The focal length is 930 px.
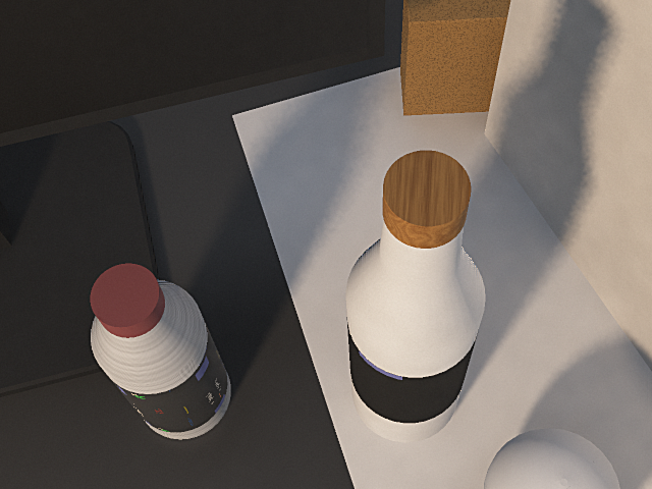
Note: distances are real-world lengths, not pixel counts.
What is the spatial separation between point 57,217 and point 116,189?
40 mm

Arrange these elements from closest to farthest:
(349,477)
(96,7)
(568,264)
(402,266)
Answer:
(402,266), (96,7), (349,477), (568,264)

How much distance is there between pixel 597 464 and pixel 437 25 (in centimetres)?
25.1

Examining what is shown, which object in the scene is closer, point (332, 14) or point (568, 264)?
point (332, 14)

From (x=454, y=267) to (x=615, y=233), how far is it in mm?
171

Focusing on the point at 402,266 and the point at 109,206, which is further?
the point at 109,206

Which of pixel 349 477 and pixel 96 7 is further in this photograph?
pixel 349 477

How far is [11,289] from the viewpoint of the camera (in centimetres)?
55.2

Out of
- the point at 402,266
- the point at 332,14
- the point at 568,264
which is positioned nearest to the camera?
the point at 402,266

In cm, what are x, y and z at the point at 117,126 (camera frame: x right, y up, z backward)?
(-13.4, 7.6, -60.0)

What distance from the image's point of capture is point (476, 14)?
0.523 metres

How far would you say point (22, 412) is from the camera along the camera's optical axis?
20.84 inches

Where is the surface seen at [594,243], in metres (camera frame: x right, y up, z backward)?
(0.150, 0.000, -0.519)

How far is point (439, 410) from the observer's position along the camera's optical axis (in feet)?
1.535

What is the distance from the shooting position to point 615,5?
39.7 centimetres

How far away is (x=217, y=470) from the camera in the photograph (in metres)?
0.510

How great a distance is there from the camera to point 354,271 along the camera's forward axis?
399 millimetres

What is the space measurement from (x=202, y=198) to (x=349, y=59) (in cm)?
15.9

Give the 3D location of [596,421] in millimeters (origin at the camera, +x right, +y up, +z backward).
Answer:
(149, -97, -512)

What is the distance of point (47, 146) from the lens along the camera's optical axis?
0.596m

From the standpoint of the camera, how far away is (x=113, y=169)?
23.08 inches

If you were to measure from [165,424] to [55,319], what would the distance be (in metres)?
0.104
